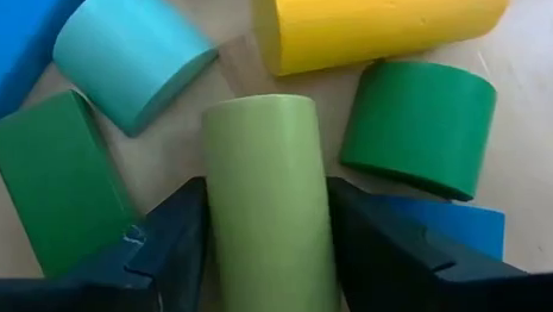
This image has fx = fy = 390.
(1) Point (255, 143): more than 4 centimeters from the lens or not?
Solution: Yep.
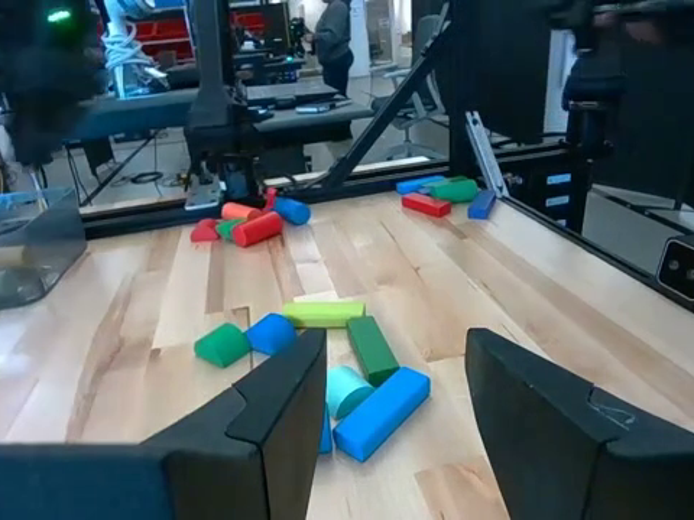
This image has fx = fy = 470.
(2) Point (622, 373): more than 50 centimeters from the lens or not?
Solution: Nope.
